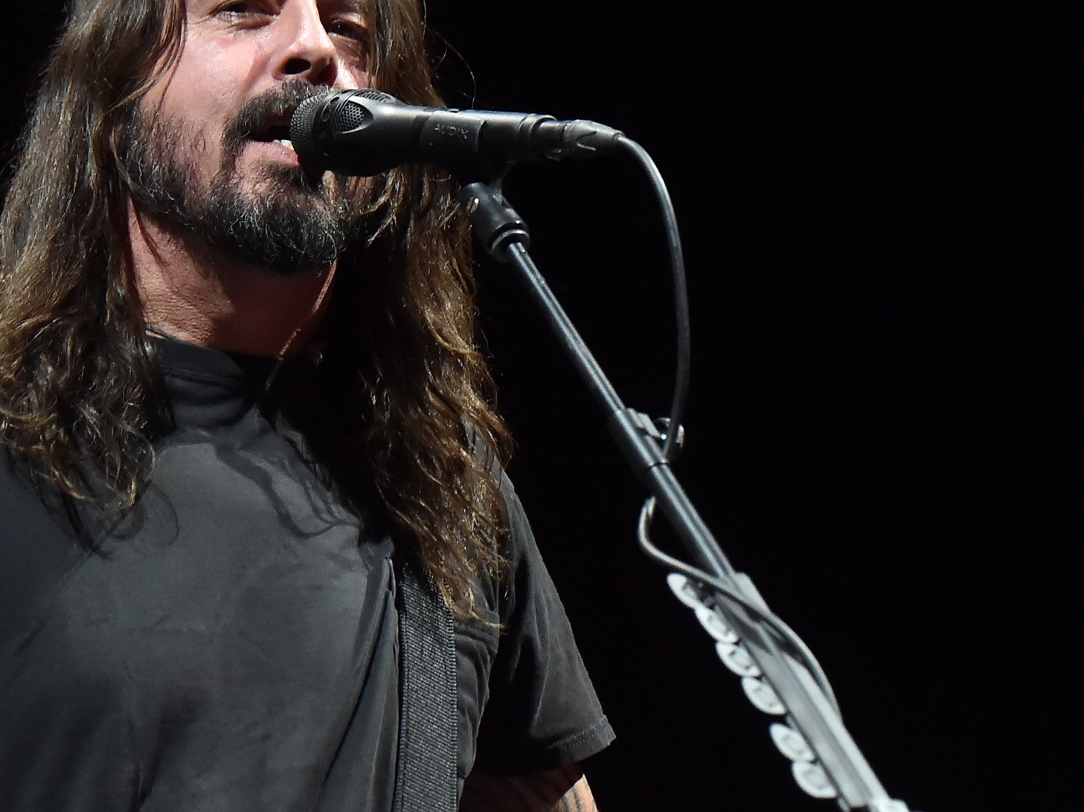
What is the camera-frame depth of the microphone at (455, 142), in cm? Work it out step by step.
Edges: (289, 123), (622, 146)
True size parallel to the image plane: about 17.8 cm
Size in the image = sqrt((622 - 289)^2 + (146 - 123)^2) = 334 px
Focal length: about 6010 px
Distance = focal length * true size / size in the image = 6010 * 17.8 / 334 = 320.3 cm
